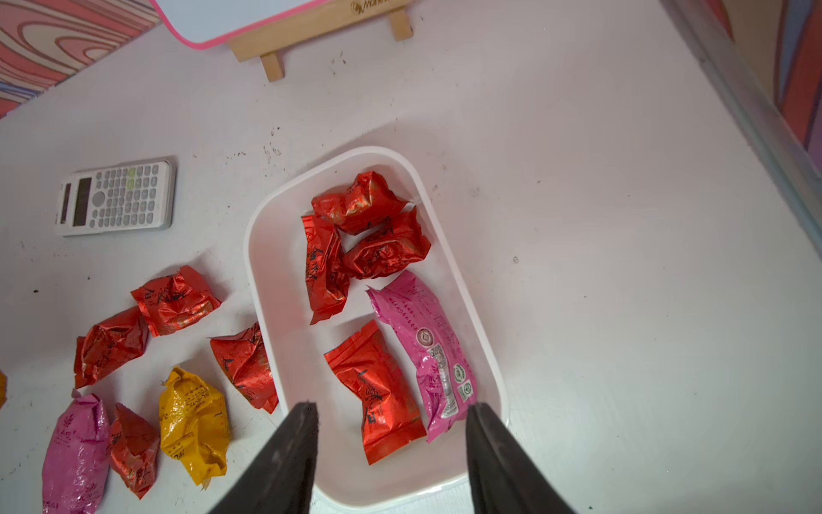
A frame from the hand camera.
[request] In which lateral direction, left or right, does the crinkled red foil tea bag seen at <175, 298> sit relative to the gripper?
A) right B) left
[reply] B
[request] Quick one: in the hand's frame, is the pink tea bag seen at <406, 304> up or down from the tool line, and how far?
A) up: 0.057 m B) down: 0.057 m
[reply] B
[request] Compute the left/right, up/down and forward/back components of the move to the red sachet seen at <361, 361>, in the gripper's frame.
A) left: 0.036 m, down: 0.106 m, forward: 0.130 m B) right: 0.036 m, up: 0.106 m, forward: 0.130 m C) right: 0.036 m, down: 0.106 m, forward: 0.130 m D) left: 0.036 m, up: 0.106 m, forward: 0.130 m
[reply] A
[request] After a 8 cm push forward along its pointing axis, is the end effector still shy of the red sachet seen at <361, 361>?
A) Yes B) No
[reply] A
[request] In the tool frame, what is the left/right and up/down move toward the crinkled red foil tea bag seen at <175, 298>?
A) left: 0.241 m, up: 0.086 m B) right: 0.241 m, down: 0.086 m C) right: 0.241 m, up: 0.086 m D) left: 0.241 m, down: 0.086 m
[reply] D
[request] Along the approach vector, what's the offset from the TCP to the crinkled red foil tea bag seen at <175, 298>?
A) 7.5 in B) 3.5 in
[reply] A
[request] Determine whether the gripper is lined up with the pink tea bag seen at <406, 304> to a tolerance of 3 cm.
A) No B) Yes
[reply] A
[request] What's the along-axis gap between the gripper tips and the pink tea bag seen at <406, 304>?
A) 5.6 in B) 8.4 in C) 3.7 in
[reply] A
